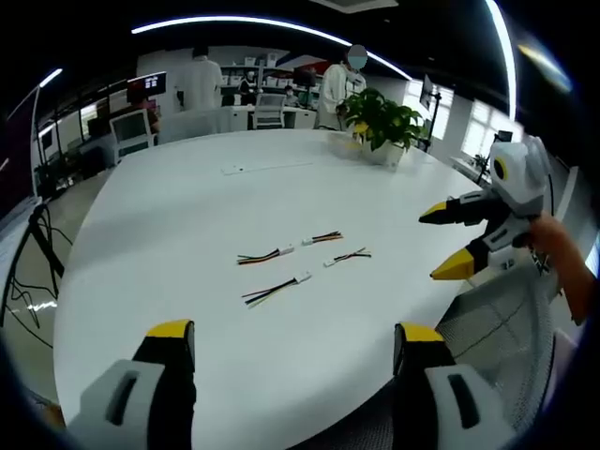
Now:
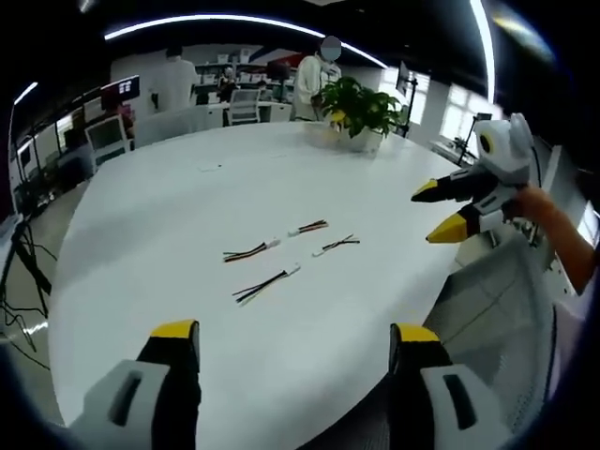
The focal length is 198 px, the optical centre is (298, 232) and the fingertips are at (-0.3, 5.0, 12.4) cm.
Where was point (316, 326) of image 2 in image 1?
[320, 335]
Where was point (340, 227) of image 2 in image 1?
[353, 240]
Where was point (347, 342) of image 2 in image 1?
[350, 354]
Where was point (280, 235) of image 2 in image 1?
[294, 243]
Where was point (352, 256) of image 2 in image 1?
[363, 269]
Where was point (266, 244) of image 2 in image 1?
[280, 250]
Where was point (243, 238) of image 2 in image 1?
[257, 243]
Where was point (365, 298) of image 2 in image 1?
[371, 312]
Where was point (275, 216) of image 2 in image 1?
[290, 223]
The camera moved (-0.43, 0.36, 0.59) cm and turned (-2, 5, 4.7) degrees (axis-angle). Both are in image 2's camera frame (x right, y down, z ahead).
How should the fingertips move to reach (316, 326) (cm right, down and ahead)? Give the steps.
Match in image 1: (320, 335)
Lens distortion: small
Corrected for the turn = (320, 335) rotated by (2, -5, -4.7) degrees = (310, 324)
Shift in x = 310 − 316 = -6 px, too small to triangulate
Depth by eye ≈ 21.0 cm
Right of the camera ≈ 2.1 cm
Down from the camera ≈ 10.9 cm
Offset = (right, down, depth) − fingertips = (2.1, 10.9, 21.0) − (-0.3, 5.0, 12.4) = (2.4, 5.9, 8.6) cm
Would the fingertips close on that exact spot? no
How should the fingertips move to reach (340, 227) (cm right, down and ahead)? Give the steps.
Match in image 1: (353, 240)
Lens distortion: small
Corrected for the turn = (353, 240) rotated by (2, -5, -4.7) degrees = (335, 229)
Shift in x = 335 − 340 = -5 px, too small to triangulate
Depth by eye ≈ 35.7 cm
Right of the camera ≈ 7.8 cm
Down from the camera ≈ -0.9 cm
Offset = (right, down, depth) − fingertips = (7.8, -0.9, 35.7) − (-0.3, 5.0, 12.4) = (8.1, -5.9, 23.3) cm
Would the fingertips close on that exact spot? no
